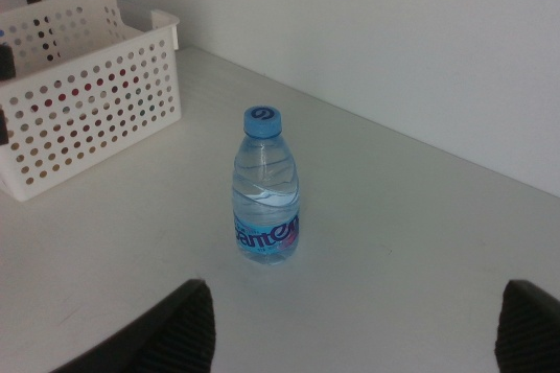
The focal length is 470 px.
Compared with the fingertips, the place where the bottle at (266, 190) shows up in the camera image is higher.
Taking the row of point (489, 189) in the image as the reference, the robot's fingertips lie below it.
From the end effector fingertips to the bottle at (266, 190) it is 0.303 meters.
